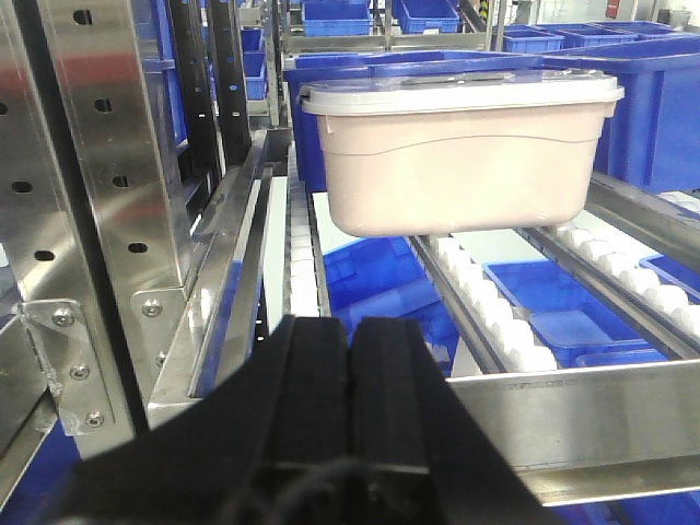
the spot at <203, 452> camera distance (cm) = 6.7
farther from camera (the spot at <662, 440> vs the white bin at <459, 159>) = white bin at <459, 159>
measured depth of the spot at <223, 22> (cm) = 92.9
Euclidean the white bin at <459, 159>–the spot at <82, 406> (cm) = 39.5
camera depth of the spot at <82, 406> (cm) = 41.0
